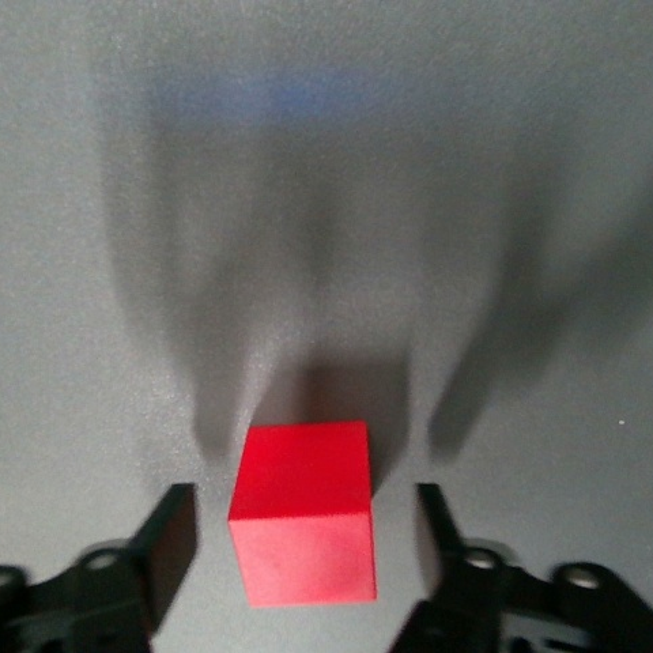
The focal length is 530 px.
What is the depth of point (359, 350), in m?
0.142
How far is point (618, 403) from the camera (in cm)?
14.8
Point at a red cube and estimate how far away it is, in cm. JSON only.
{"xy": [299, 513], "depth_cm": 12.4}
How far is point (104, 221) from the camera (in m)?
0.127
